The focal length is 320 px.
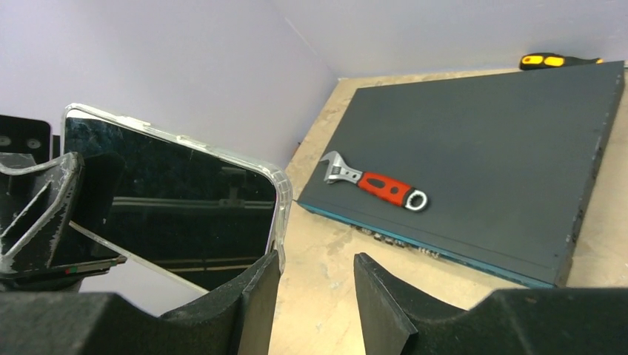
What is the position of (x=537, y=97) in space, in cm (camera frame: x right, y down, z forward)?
(28.9, -11.3, 42.4)

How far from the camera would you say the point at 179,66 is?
2.139ft

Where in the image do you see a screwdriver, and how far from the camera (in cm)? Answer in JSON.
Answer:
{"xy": [559, 61], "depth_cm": 45.1}

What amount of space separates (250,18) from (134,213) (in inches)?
26.07

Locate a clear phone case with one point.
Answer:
(280,194)

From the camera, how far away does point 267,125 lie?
0.796m

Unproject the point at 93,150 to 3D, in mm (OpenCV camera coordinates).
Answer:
(-126, -18, 177)

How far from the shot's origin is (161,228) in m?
0.172

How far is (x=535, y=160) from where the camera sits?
38.5cm

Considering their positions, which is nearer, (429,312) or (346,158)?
(429,312)

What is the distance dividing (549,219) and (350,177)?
0.980 feet

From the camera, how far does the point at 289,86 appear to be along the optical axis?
2.655 feet

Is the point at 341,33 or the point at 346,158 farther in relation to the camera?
the point at 341,33

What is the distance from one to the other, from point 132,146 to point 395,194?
14.96 inches

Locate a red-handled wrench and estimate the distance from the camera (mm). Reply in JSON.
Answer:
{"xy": [374, 185], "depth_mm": 518}

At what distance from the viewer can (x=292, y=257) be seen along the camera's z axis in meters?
0.646

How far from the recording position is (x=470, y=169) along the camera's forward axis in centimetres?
43.6

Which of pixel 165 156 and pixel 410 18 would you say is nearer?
pixel 165 156

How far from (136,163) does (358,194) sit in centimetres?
41.6

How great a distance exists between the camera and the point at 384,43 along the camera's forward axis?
0.652 meters
